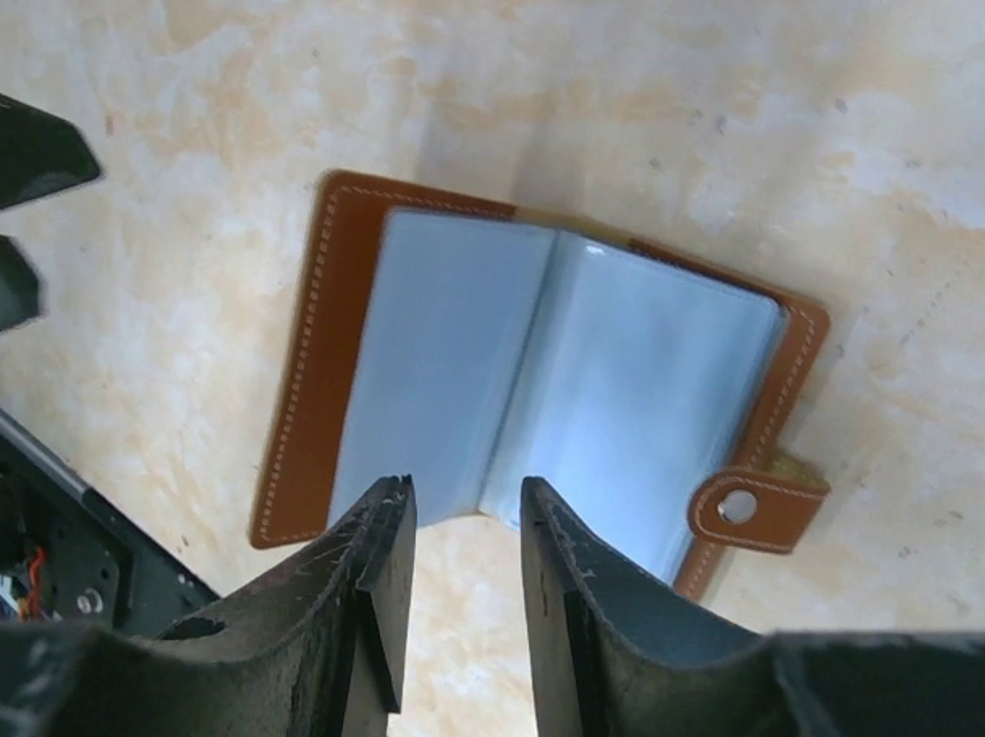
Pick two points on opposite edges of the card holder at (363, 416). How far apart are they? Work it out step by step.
True span ~ 13.4 cm
Edge pixels: (290, 356), (783, 456)
Span in the image = sqrt((783 - 290)**2 + (456 - 356)**2) = 503 px
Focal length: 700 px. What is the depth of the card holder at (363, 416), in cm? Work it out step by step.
Depth = focal length * true span / span in the image = 700 * 13.4 / 503 = 18.6 cm
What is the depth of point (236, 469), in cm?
31.0
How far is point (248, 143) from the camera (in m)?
0.27
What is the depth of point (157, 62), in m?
0.28
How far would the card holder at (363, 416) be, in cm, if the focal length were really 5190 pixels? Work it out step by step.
Depth = focal length * true span / span in the image = 5190 * 13.4 / 503 = 138.3 cm
